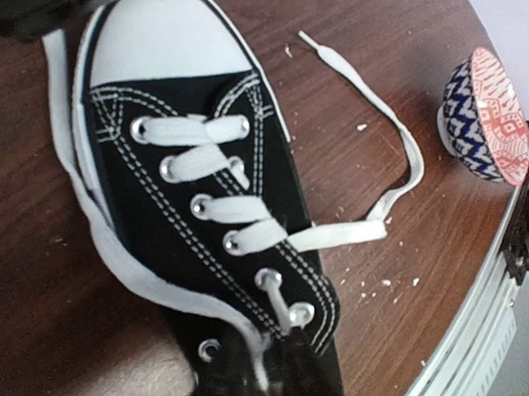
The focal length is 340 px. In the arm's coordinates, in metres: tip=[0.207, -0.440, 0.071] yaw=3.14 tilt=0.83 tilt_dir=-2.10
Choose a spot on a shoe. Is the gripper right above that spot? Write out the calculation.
Shoe: at (183, 173)
Spot straight below the gripper: (251, 335)
Offset right in the image ≈ -0.022 m
Offset up in the image ≈ 0.054 m
Image right, in the arm's axes = (cos(yaw), sin(yaw)) = (cos(3.14), sin(3.14)) = (-1.000, 0.002)
Image up, in the arm's axes = (-sin(yaw), cos(yaw)) = (-0.002, -1.000)
Move = offset right · image right + offset up · image up = -0.022 · (-1.000, 0.002) + 0.054 · (-0.002, -1.000) = (0.022, -0.054) m
New position = tip + move = (0.207, -0.440) + (0.022, -0.054) = (0.229, -0.494) m
Length of the move = √(0.022² + (-0.054)²) = 0.058 m
Lined up (within 0.02 m)? 0.058 ≥ 0.02, so no
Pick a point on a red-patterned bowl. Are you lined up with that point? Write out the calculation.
Red-patterned bowl: at (482, 126)
Spot straight below the gripper: (251, 335)
Offset right in the image ≈ 0.169 m
Offset up in the image ≈ 0.105 m
Image right, in the arm's axes = (cos(yaw), sin(yaw)) = (cos(3.14), sin(3.14)) = (-1.000, 0.002)
Image up, in the arm's axes = (-sin(yaw), cos(yaw)) = (-0.002, -1.000)
Move = offset right · image right + offset up · image up = 0.169 · (-1.000, 0.002) + 0.105 · (-0.002, -1.000) = (-0.169, -0.105) m
New position = tip + move = (0.207, -0.440) + (-0.169, -0.105) = (0.038, -0.545) m
Length of the move = √((-0.169)² + (-0.105)²) = 0.199 m
Lined up (within 0.02 m)? 0.199 ≥ 0.02, so no
